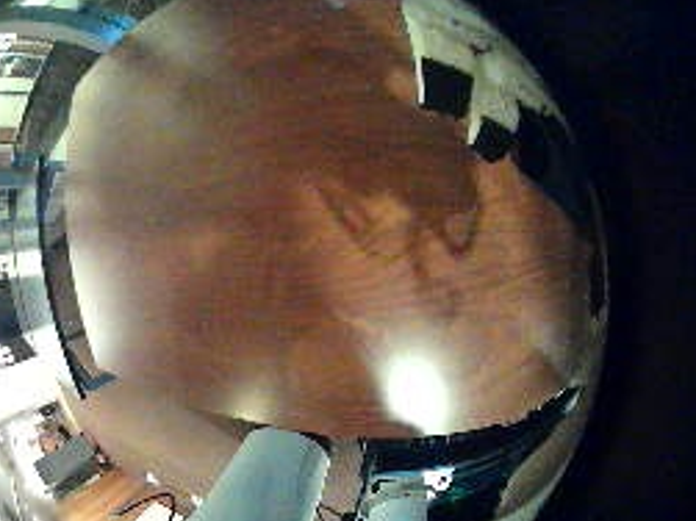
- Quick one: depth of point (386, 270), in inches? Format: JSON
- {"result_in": 5.7}
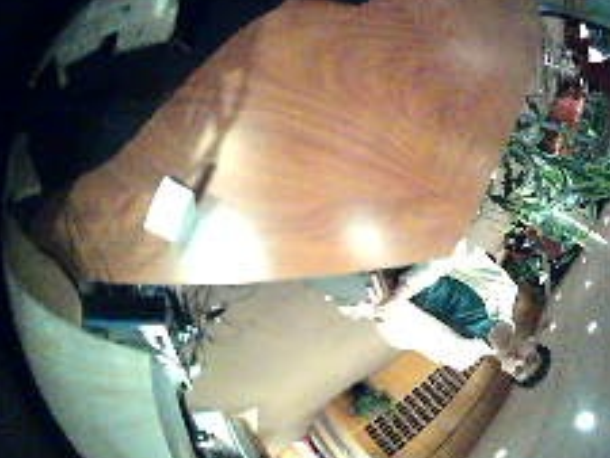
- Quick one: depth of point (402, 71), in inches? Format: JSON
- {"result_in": 4.7}
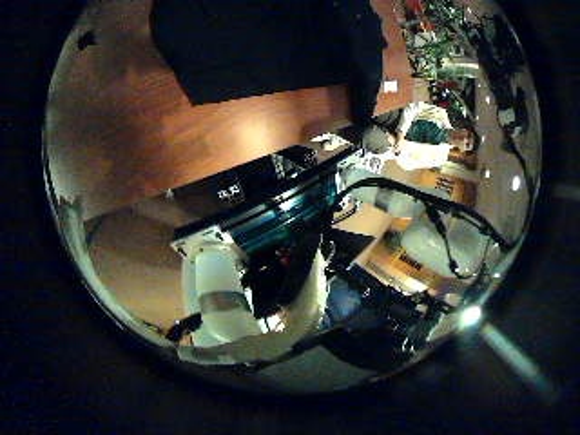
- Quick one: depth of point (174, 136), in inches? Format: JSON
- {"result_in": 5.8}
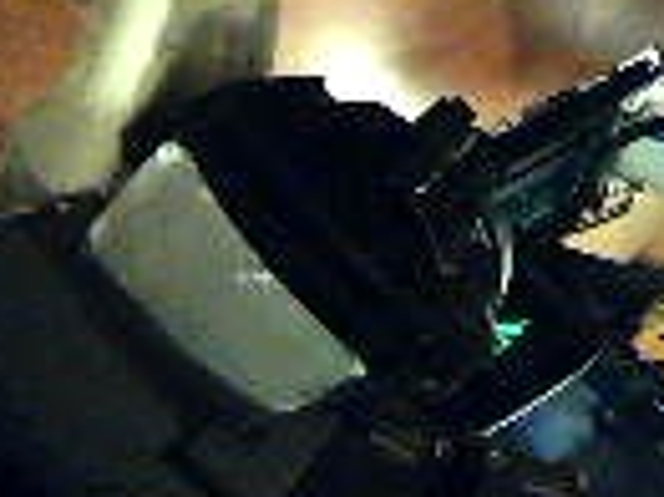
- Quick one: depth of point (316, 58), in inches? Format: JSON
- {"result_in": 6.0}
